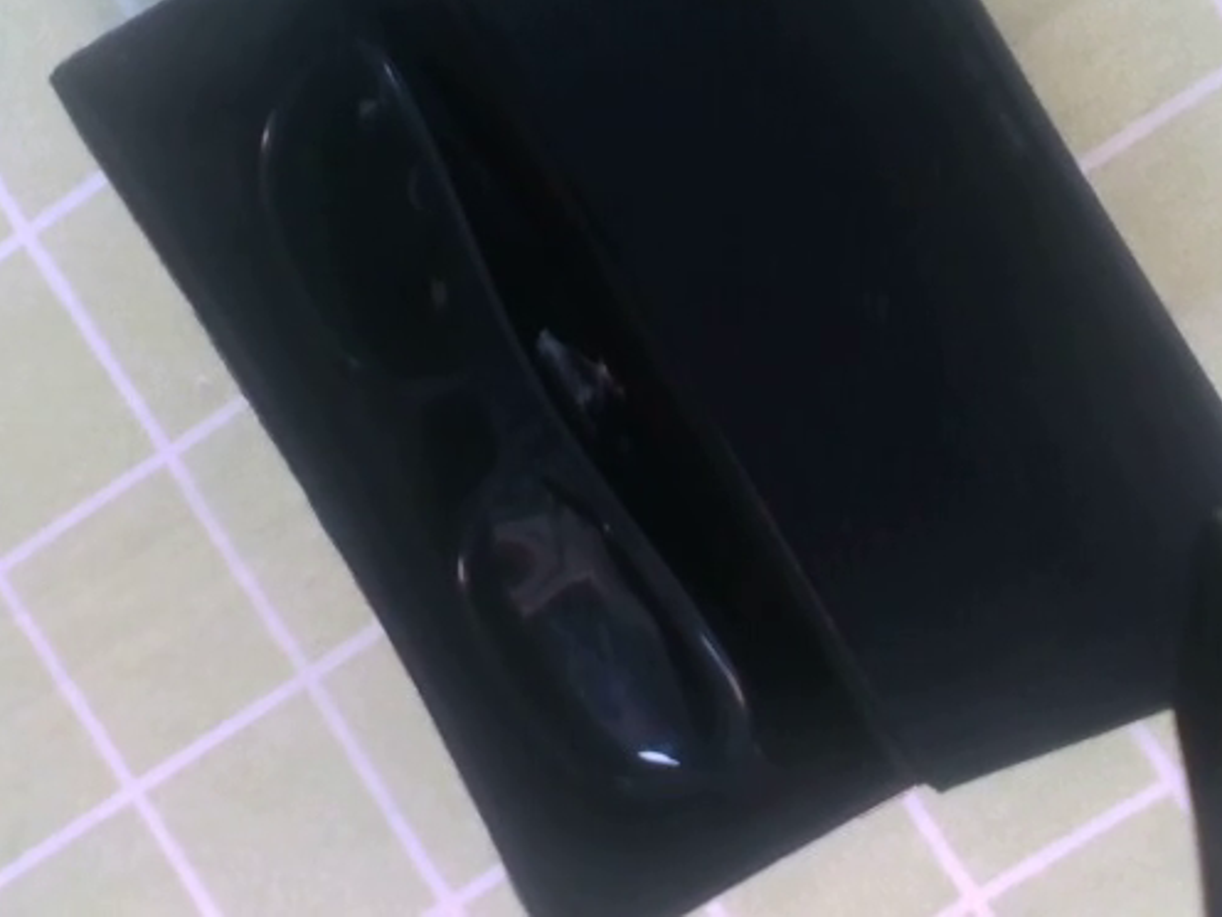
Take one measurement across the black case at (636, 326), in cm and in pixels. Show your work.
Actual size ≈ 12.6 cm
Endpoints: (319, 510), (1031, 98)
Size in pixels = √((1031 - 319)² + (510 - 98)²) = 823 px
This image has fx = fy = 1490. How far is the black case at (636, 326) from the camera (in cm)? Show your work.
Distance from the camera = focal length · actual size / size in pixels = 1490 · 12.6 / 823 = 22.8 cm
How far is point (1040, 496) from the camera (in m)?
0.21
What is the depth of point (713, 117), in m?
0.22
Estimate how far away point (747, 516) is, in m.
0.23
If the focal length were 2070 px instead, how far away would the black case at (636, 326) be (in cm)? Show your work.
Distance from the camera = focal length · actual size / size in pixels = 2070 · 12.6 / 823 = 31.7 cm
